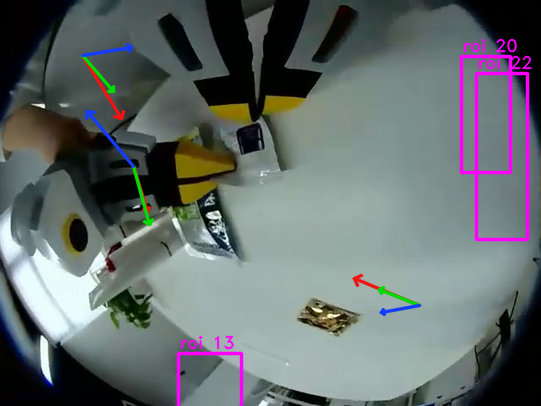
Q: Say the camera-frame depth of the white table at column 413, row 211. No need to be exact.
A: 0.10 m.
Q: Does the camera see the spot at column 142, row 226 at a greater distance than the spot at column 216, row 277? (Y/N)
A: N.
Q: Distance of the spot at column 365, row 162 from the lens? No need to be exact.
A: 0.10 m.
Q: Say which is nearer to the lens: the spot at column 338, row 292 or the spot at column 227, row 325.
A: The spot at column 338, row 292.
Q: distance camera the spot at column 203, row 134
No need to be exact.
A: 0.16 m.
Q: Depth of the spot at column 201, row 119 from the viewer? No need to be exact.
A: 0.15 m.
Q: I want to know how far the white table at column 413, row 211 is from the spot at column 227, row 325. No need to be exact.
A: 0.43 m.
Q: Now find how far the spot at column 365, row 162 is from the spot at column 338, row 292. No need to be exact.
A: 0.13 m.
